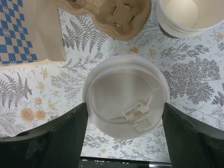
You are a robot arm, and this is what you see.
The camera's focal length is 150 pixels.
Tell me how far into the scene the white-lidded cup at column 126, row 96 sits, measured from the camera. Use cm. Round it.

approx. 14 centimeters

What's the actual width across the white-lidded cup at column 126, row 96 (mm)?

approx. 79 millimeters

